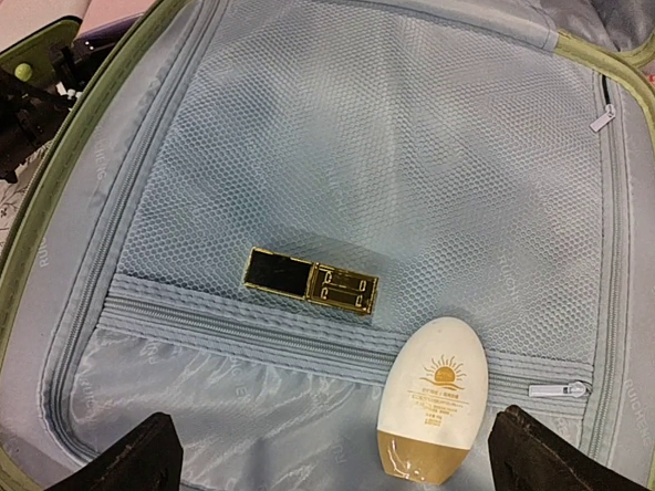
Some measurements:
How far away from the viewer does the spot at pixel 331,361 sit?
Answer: 217 millimeters
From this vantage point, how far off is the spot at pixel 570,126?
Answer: 228 millimeters
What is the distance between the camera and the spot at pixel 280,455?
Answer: 192 millimeters
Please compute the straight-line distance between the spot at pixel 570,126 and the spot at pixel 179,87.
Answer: 284 millimeters
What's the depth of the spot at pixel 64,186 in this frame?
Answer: 201 millimeters
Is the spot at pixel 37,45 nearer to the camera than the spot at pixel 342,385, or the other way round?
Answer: the spot at pixel 342,385
